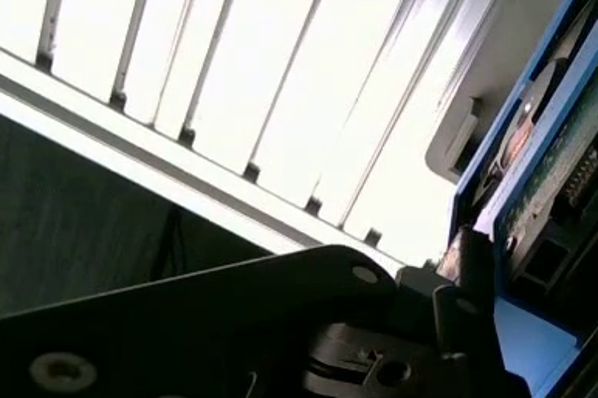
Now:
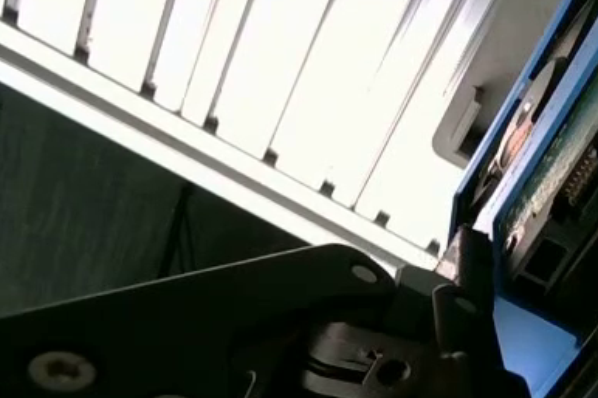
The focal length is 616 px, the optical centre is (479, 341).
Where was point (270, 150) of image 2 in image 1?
[251, 165]
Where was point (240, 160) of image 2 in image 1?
[219, 175]
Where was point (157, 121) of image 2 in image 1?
[127, 134]
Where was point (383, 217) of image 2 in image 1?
[374, 236]
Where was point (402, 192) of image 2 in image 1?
[393, 211]
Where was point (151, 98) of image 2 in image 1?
[120, 109]
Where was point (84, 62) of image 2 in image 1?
[47, 70]
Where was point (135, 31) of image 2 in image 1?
[102, 37]
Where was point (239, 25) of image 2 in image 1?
[215, 30]
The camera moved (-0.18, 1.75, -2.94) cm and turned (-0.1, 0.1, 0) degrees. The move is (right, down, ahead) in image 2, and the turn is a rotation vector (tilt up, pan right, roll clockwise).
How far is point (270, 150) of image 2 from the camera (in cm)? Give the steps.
In image 1: (251, 165)
Lens distortion: small
Corrected for the turn = (251, 165) rotated by (0.1, -0.1, 0) degrees = (250, 164)
Parallax in x = 250 - 270 = -20 px
Pixels from centre = 250 - 479 = -229 px
Depth = (focal length * move right - pixels from centre * move ahead) / parallax = (616 * (-0.18) - (-229) * (-2.94)) / (-20) = (-110.88 - 673.26) / (-20) = -784.14 / (-20) = 39.2 cm
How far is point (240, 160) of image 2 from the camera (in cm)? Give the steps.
In image 1: (219, 175)
Lens distortion: small
Corrected for the turn = (219, 175) rotated by (0.1, -0.1, 0) degrees = (218, 174)
Parallax in x = 218 - 240 = -22 px
Pixels from centre = 218 - 479 = -261 px
Depth = (focal length * move right - pixels from centre * move ahead) / parallax = (616 * (-0.18) - (-261) * (-2.94)) / (-22) = (-110.88 - 767.34) / (-22) = -878.22 / (-22) = 39.9 cm
